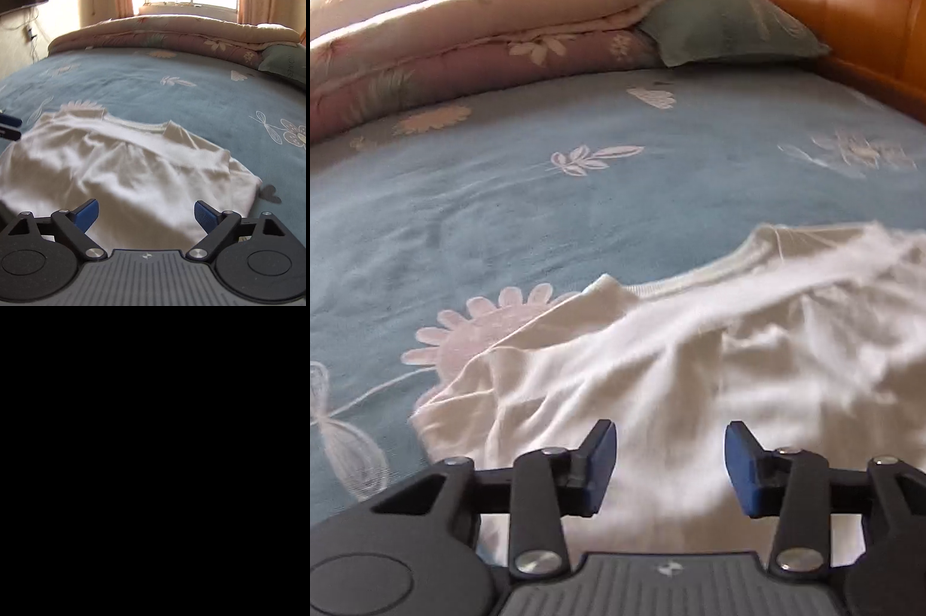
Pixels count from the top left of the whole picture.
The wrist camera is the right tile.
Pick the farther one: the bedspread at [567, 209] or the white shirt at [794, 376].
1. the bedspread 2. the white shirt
1
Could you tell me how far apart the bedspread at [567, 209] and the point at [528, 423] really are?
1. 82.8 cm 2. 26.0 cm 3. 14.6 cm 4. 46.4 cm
2
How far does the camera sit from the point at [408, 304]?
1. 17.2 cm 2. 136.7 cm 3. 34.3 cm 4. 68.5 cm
3
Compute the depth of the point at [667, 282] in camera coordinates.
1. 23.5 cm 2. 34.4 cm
2
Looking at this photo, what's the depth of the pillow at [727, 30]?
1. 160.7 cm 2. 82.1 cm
2
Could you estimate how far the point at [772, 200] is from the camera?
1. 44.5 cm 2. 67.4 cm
1
